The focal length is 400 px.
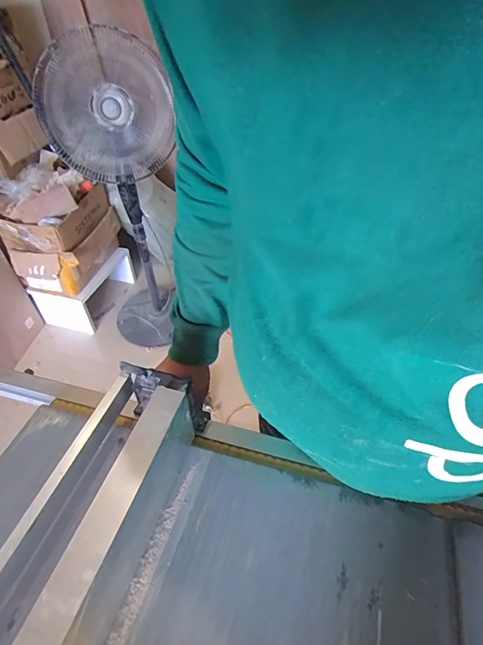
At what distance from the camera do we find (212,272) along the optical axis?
1.531 ft

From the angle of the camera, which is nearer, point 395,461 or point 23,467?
point 395,461

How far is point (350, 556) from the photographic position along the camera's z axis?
0.346 m

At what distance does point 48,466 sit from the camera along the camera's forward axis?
0.417 metres

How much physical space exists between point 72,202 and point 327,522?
1.482 meters

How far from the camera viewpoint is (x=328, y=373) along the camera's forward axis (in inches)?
9.74

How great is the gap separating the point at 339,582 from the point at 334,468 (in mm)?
101

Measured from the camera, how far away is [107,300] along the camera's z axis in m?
1.880

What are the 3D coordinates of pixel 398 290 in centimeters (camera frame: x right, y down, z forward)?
(8.2, -1.6, 20.9)

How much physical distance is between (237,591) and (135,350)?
63.76 inches

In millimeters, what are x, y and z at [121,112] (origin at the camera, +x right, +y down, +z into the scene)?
(-351, -613, 1173)

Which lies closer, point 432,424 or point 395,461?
point 432,424

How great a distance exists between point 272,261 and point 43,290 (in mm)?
1629

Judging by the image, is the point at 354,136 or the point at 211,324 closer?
the point at 354,136

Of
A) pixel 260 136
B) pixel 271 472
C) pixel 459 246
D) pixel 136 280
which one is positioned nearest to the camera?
pixel 459 246

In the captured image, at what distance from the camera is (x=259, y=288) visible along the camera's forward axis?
0.280 metres

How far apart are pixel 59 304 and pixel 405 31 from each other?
1.765m

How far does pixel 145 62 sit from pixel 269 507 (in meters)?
1.240

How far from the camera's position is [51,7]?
62.10 inches

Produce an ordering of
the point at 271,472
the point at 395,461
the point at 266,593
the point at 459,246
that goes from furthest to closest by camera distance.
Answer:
the point at 271,472 → the point at 266,593 → the point at 395,461 → the point at 459,246

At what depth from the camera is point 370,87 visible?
17.5cm

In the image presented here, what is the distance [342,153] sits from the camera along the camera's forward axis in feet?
0.650

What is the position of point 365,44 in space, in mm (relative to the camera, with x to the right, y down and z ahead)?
(53, -118, 170)
